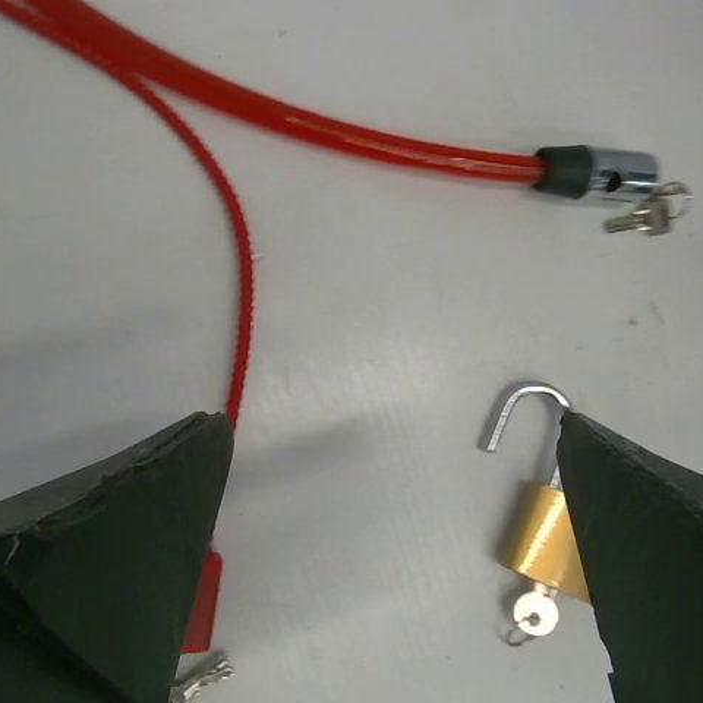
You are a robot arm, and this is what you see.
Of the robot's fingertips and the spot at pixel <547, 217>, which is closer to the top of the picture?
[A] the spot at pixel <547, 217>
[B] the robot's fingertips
[A] the spot at pixel <547, 217>
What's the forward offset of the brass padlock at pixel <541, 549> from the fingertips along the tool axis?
1.0 cm.
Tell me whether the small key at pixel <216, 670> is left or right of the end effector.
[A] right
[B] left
[B] left
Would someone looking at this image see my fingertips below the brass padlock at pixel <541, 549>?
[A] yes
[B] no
[B] no
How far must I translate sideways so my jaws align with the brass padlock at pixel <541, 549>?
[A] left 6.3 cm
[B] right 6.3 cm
[B] right 6.3 cm
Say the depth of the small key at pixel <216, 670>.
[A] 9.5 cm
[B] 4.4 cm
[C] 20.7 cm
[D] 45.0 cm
[C] 20.7 cm
